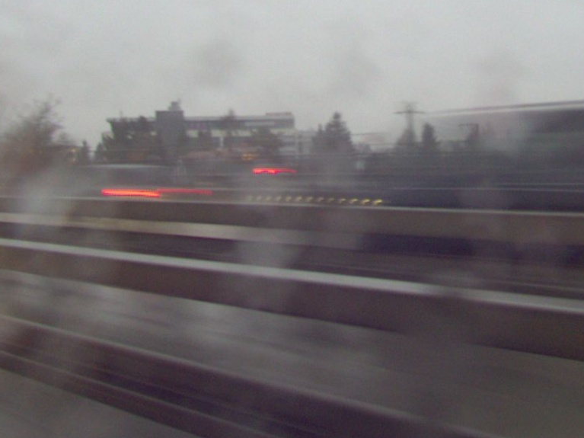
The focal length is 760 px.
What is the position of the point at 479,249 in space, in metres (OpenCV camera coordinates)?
(1.04, 0.16, 4.21)

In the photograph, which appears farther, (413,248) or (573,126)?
(573,126)

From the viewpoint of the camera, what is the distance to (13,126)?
69.4m

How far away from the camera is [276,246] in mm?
5529

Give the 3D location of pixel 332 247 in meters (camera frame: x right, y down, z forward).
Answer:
(0.27, 0.18, 5.14)

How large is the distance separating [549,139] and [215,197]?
9.94 m

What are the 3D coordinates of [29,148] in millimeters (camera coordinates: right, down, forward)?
(-23996, -6293, 69744)

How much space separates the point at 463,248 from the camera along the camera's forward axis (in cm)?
416

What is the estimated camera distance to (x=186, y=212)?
14.9 m

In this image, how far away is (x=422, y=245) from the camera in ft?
14.2

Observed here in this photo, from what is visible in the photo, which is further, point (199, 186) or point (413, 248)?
point (199, 186)

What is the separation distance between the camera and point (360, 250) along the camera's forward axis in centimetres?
500

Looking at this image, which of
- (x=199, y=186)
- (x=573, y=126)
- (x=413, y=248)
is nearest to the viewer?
(x=413, y=248)

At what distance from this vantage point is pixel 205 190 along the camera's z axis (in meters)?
15.3

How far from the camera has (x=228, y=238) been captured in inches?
219

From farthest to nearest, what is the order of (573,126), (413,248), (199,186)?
1. (199,186)
2. (573,126)
3. (413,248)

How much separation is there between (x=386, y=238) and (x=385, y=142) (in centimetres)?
57

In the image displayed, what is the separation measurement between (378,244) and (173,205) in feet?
35.8

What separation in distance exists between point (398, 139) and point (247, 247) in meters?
1.77

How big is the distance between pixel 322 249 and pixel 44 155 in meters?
70.6

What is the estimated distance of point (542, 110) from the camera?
19.5ft

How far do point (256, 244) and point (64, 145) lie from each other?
6774cm
